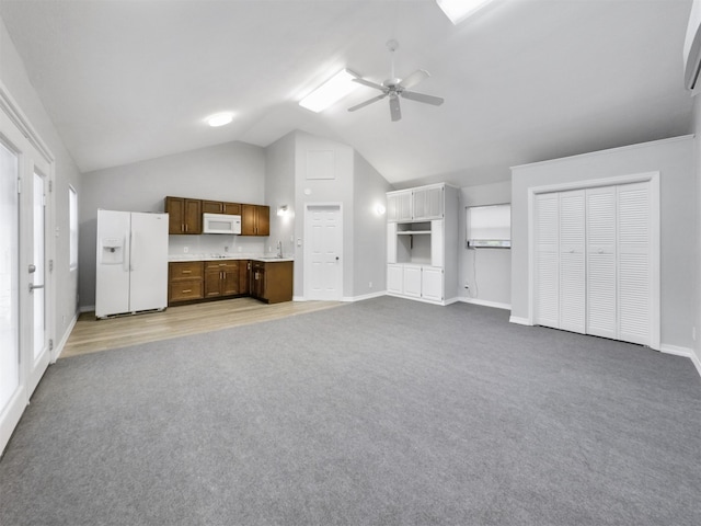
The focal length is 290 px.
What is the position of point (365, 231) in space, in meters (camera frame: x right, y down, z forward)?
(0.33, -0.69, 6.43)

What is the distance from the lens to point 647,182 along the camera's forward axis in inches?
138

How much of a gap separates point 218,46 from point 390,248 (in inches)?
198

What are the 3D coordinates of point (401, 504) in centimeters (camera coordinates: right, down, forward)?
(24, 112, 135)

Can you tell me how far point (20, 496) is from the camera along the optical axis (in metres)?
1.37

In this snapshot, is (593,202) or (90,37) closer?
(90,37)

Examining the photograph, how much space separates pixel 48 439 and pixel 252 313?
10.9 ft

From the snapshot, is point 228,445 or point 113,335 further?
point 113,335

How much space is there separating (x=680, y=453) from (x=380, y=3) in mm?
4200

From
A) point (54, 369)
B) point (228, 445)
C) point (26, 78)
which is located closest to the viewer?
point (228, 445)

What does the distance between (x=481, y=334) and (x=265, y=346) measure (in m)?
2.84

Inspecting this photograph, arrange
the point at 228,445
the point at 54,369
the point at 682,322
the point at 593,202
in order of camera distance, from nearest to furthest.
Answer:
the point at 228,445 → the point at 54,369 → the point at 682,322 → the point at 593,202

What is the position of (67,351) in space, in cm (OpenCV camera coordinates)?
(-315, 98, 323)

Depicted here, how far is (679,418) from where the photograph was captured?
207 centimetres

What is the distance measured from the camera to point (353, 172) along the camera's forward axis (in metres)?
6.14

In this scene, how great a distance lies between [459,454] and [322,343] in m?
2.13

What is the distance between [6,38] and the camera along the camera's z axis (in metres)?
1.72

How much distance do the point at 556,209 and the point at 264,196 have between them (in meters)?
6.14

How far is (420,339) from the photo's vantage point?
12.4 ft

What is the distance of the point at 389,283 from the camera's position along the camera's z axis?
6898mm

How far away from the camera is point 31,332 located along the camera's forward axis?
2.20 metres

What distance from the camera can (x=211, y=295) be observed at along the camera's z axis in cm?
600

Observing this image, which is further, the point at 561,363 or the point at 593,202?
the point at 593,202
